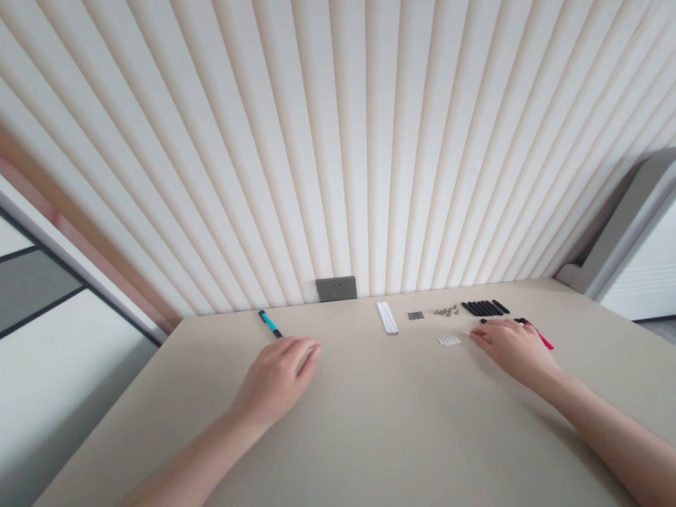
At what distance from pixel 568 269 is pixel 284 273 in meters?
0.72

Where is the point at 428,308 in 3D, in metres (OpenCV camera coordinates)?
(0.203, 0.164, 0.479)

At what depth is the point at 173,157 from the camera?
334 millimetres

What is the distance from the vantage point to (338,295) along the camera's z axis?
1.744ft

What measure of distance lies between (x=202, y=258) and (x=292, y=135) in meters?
0.70

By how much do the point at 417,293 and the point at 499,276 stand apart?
0.23m

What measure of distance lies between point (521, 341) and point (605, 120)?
1.579 ft

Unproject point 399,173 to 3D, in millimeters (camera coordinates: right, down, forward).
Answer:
(250, -424, 861)

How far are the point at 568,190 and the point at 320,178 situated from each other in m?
0.80

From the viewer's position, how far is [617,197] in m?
0.40

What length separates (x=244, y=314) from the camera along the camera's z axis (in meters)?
0.53

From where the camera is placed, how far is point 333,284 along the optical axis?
0.51m

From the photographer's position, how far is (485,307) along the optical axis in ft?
1.52

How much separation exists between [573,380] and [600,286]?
1.329 ft

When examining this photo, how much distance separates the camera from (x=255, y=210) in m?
0.39

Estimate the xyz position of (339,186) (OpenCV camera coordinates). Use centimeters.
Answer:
(1.0, -37.9, 94.8)

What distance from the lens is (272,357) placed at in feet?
1.00

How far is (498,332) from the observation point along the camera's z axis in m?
0.32
